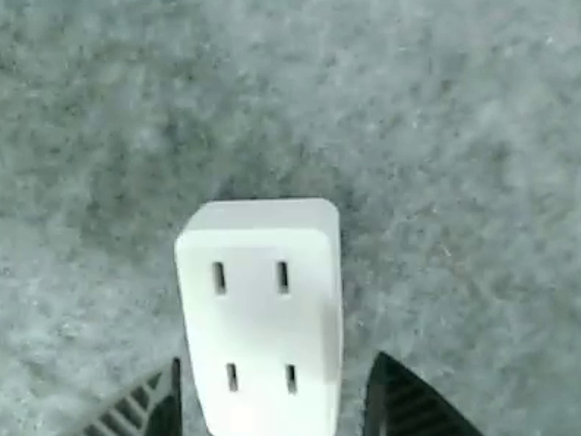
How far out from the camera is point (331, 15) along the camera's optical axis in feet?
0.44

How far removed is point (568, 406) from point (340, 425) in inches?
2.05

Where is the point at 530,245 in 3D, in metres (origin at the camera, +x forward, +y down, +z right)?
(0.145, 0.006, 0.051)

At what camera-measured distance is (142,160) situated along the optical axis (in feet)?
0.47

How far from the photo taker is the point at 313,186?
142 mm

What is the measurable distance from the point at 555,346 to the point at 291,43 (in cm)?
8.8

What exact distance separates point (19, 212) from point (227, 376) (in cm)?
6.0

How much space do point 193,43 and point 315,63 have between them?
0.03 m

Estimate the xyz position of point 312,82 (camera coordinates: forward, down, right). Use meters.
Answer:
(0.137, -0.027, 0.004)

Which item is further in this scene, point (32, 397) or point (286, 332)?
point (32, 397)

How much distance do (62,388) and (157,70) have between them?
0.08 metres

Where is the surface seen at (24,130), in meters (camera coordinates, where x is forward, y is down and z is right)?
(0.141, -0.019, -0.057)

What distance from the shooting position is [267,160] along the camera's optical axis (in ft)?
0.46

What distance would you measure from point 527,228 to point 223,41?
0.07 meters

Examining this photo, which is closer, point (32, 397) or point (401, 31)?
point (401, 31)

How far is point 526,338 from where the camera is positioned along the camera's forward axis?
0.15m

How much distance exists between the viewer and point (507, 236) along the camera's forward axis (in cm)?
14.4

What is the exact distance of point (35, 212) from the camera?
0.14m

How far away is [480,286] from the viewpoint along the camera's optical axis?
0.15m

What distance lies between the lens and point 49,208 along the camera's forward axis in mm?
144
